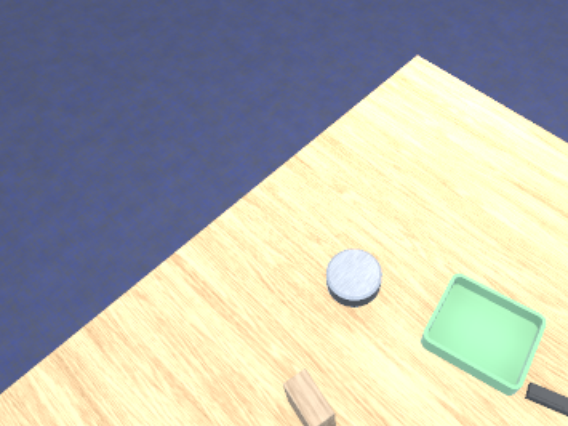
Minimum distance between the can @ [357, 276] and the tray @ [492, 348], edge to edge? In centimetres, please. 9cm
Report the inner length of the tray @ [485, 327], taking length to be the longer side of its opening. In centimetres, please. 14cm
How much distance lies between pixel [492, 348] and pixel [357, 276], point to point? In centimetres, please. 22cm
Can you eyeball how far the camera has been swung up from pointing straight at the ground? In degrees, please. 32°
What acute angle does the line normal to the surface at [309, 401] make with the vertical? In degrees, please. 0°
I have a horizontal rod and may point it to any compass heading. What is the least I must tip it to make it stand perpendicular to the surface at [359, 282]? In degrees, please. 90°
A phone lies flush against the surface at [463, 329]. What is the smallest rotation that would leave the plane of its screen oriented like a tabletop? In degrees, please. 0°
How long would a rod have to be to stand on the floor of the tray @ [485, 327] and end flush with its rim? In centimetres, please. 3cm
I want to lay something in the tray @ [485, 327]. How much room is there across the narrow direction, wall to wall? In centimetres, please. 11cm
